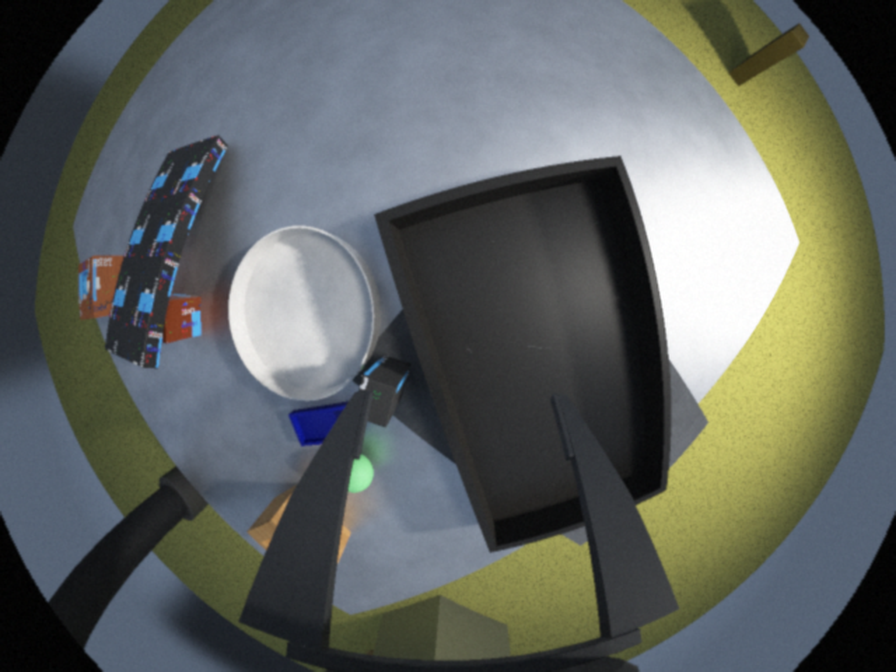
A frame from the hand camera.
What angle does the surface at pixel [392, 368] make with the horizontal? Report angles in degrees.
90°
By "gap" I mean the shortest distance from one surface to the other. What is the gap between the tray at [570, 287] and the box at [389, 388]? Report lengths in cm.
1.6 cm
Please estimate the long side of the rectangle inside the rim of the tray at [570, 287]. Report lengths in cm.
29.3 cm
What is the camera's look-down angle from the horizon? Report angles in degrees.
80°
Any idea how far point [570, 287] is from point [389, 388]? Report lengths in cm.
15.9 cm
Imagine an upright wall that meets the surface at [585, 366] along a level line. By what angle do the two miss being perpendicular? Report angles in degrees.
0°
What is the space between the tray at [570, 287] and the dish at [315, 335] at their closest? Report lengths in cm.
2.4 cm
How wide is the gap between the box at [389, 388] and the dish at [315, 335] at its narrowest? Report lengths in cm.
0.9 cm
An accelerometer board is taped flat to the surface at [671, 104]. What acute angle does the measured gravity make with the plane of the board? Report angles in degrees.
90°
